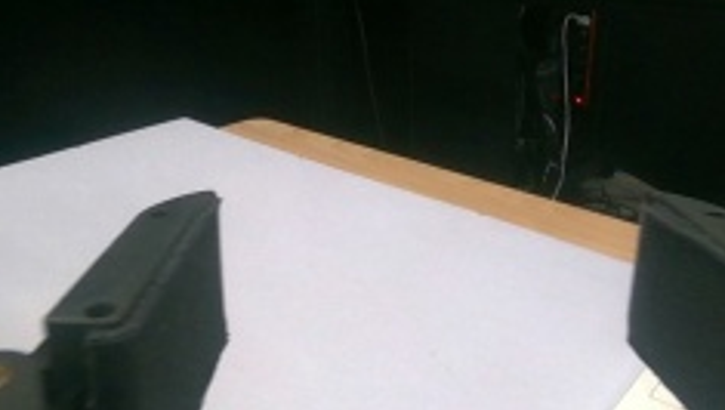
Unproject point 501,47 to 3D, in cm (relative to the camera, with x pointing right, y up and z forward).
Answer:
(34.3, 38.9, 165.5)

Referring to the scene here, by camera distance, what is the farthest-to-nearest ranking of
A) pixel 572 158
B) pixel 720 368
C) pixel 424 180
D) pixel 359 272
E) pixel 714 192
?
pixel 572 158
pixel 714 192
pixel 424 180
pixel 359 272
pixel 720 368

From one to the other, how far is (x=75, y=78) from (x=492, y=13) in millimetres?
1043

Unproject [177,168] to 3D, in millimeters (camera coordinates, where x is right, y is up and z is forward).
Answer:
(-166, 33, 598)

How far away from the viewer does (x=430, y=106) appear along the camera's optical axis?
1.567 m

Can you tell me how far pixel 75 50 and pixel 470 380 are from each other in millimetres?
757

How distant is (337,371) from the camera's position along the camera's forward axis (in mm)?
331

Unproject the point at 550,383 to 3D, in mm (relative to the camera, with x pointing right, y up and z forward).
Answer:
(89, -85, 319)

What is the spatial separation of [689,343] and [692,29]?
2050mm

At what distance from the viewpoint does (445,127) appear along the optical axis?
161.5 centimetres

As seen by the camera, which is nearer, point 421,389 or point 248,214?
point 421,389

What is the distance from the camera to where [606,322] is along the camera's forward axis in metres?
0.366

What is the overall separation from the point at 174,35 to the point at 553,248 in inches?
29.18

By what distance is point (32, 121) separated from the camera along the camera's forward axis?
84.3 centimetres

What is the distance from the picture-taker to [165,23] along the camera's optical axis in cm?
98.0

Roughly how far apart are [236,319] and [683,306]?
0.309 metres

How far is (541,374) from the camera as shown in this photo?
1.067 feet

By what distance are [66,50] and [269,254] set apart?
579mm

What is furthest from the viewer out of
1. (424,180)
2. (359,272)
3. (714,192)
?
(714,192)

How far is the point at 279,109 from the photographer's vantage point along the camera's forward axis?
122.5 cm

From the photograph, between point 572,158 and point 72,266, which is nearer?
point 72,266

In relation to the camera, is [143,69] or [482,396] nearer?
[482,396]

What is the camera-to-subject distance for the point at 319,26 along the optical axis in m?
1.210
